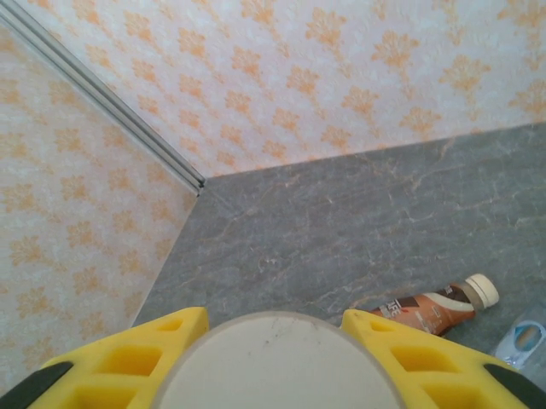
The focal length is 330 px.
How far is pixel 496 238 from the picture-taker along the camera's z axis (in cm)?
37.9

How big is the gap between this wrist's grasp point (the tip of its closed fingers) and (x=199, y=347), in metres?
0.04

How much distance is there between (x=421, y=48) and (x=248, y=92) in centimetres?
28.1

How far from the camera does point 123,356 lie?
7.0 cm

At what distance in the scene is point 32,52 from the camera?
61.5cm

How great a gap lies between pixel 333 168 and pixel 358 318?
0.53m

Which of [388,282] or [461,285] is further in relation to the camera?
[388,282]

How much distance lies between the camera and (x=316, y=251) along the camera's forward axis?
1.674 ft

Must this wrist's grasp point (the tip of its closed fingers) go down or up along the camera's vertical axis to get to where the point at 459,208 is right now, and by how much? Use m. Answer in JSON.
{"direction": "up", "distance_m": 0.027}

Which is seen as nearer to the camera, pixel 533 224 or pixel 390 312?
pixel 390 312

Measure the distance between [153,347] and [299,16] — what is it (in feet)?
1.50

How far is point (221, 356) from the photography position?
0.200ft

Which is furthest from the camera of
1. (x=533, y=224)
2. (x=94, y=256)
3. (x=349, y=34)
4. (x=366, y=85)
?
(x=94, y=256)

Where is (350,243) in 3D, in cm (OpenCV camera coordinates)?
(10.7, 6.1, 48.6)

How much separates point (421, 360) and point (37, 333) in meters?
0.73

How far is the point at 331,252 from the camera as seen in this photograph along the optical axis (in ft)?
1.62

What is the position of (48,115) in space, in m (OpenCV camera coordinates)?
(-0.435, -0.165, 0.629)

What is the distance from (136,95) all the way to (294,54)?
37.7 cm

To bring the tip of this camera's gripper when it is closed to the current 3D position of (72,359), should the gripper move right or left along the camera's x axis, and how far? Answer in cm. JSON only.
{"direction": "left", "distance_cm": 4.1}

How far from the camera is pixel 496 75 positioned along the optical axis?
410mm

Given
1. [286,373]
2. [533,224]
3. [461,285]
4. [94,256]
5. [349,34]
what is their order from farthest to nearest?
[94,256] → [349,34] → [533,224] → [461,285] → [286,373]

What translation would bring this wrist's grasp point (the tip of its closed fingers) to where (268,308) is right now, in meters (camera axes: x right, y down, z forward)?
(-0.013, 0.125, 0.404)

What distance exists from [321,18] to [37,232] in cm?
60.4

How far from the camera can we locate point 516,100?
42.6cm

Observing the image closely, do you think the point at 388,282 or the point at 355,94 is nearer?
the point at 388,282

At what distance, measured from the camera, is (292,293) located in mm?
490

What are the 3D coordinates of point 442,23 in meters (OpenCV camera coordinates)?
(0.192, -0.207, 0.383)
